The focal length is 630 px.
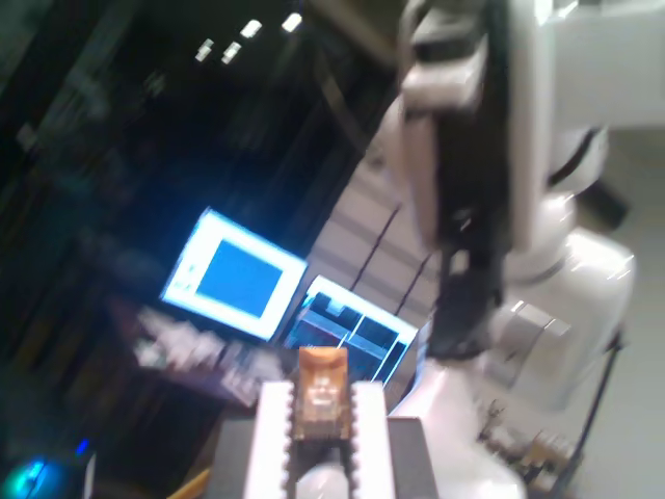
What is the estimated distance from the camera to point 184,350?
170.3 cm

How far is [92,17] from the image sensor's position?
257.5 centimetres

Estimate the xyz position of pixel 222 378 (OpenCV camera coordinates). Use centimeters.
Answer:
(-29.1, 32.7, 166.7)

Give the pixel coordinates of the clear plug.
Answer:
(323, 388)

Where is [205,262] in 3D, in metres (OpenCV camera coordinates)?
(-0.386, 0.025, 1.902)

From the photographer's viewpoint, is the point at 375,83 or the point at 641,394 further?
the point at 375,83

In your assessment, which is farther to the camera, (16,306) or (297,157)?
(297,157)

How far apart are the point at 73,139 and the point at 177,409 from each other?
3.734 feet

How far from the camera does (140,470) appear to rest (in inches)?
89.17

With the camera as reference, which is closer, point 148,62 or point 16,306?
point 16,306

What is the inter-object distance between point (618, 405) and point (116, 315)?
1959 mm

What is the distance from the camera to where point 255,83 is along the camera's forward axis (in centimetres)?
277.5

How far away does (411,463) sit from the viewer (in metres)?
0.118

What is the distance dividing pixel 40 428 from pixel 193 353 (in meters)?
0.786

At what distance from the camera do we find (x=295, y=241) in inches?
110.19

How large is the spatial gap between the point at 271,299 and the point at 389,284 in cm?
99.1

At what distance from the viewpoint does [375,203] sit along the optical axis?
285.5cm

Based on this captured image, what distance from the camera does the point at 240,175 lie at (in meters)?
2.736
